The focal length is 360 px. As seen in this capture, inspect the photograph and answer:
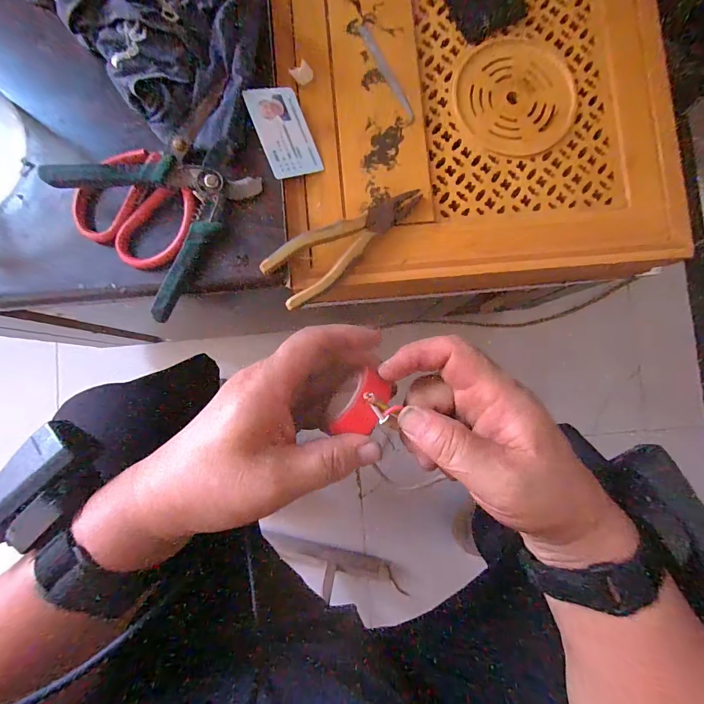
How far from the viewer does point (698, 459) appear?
718mm

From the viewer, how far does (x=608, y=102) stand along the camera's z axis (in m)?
0.39

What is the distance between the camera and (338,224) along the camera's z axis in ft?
1.14

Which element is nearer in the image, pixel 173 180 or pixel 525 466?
pixel 525 466

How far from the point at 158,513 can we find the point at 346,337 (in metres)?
0.14

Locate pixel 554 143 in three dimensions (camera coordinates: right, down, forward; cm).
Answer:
(21.5, -22.1, 38.4)

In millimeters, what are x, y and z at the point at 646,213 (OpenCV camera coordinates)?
(306, -143, 377)

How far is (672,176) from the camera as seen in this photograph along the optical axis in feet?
1.23

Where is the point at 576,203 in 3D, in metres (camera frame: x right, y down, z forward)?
(0.236, -0.157, 0.382)

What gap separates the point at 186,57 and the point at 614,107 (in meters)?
0.44

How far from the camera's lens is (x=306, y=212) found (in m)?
0.37

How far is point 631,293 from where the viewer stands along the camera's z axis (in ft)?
2.45

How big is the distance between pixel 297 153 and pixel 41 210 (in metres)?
0.26

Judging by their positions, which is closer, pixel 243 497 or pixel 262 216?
pixel 243 497

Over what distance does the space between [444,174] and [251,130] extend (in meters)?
0.20

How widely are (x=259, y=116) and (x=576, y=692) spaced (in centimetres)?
51.1

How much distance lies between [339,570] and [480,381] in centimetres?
62.6

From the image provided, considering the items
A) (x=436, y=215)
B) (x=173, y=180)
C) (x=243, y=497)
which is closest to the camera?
(x=243, y=497)

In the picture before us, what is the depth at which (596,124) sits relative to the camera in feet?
1.27

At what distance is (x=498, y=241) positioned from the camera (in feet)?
1.25

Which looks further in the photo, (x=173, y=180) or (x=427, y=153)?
(x=427, y=153)

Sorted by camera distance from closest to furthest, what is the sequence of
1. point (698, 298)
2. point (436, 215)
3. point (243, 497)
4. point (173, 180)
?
point (243, 497) → point (173, 180) → point (436, 215) → point (698, 298)

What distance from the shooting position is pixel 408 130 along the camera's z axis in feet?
1.23
